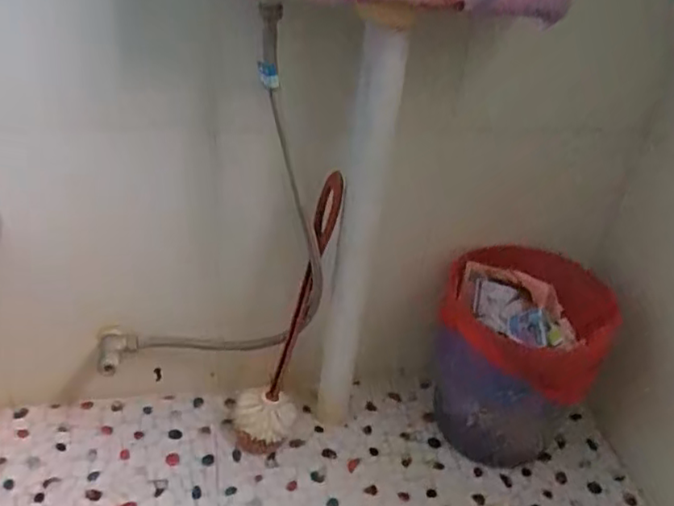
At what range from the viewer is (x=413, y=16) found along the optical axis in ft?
2.000

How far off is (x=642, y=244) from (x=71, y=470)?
83.9 cm

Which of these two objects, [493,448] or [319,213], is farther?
[493,448]

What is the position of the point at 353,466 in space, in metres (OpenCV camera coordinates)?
(0.024, 0.306, 0.921)

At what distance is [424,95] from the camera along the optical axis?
734 millimetres

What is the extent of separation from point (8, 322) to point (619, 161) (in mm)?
884

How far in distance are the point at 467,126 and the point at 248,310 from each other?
38.2 cm

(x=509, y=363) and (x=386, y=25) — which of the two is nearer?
(x=386, y=25)

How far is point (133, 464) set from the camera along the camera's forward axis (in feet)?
2.891

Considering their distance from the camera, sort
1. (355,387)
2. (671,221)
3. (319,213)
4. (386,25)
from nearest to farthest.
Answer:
(386,25) → (319,213) → (671,221) → (355,387)

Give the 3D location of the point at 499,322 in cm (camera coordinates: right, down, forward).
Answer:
(22.2, 9.5, 87.6)

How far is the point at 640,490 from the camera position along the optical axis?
0.892 meters

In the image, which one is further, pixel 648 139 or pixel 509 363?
pixel 509 363

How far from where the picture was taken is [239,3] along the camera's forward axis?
473mm

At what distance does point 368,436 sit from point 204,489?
0.247 metres

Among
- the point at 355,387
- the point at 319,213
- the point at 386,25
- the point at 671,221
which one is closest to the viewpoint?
the point at 386,25

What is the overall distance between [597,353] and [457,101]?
0.437 m

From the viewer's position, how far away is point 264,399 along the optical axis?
88.9cm

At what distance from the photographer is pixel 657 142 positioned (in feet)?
2.728

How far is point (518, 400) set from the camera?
3.115ft

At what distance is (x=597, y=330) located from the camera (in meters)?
0.926

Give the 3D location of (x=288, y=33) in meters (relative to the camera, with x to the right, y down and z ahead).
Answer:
(-0.047, -0.210, 0.615)

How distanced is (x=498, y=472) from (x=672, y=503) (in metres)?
0.228
